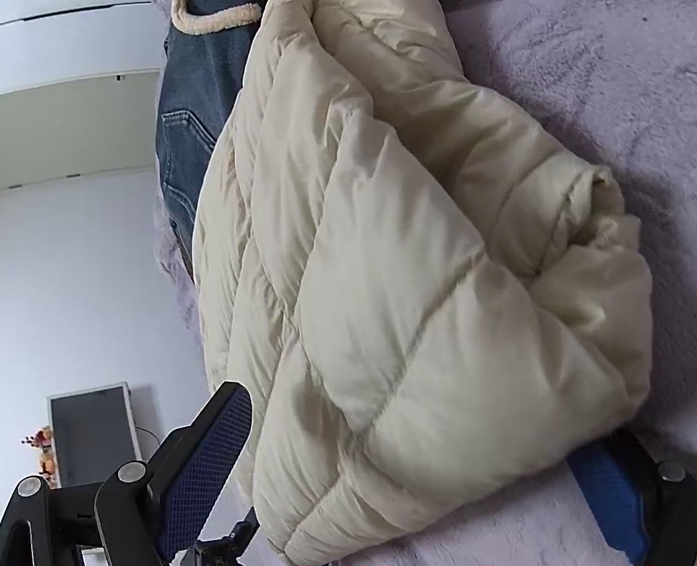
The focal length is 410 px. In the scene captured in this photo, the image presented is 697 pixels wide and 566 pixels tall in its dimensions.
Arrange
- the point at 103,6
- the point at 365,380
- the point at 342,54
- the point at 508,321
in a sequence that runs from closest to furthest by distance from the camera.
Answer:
the point at 508,321 < the point at 365,380 < the point at 342,54 < the point at 103,6

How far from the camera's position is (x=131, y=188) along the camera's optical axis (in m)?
2.601

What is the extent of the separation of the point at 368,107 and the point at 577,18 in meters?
0.064

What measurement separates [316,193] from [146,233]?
8.649 ft

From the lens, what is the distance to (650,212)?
7.3cm

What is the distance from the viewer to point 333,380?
3.77 inches

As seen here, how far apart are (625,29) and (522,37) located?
0.114 feet

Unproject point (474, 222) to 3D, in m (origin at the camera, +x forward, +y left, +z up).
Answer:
(0.084, -0.027, 0.013)

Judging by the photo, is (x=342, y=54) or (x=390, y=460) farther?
(x=342, y=54)

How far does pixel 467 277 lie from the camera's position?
0.206 ft

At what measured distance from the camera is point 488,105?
0.273ft

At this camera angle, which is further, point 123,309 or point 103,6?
point 123,309

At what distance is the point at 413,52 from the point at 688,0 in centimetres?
7.5

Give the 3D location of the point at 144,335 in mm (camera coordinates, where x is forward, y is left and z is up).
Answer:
(1926, 1069, -269)

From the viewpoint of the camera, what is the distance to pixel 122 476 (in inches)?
2.91

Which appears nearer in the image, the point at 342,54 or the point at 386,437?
the point at 386,437

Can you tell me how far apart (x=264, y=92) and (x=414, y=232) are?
81 mm

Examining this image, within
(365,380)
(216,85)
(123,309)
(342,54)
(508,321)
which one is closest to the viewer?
(508,321)

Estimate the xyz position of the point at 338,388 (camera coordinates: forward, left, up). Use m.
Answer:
(0.096, 0.003, -0.025)

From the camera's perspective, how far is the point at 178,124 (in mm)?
400

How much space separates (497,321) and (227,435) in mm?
79

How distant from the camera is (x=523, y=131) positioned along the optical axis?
7.8 cm

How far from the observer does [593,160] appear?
0.085 meters
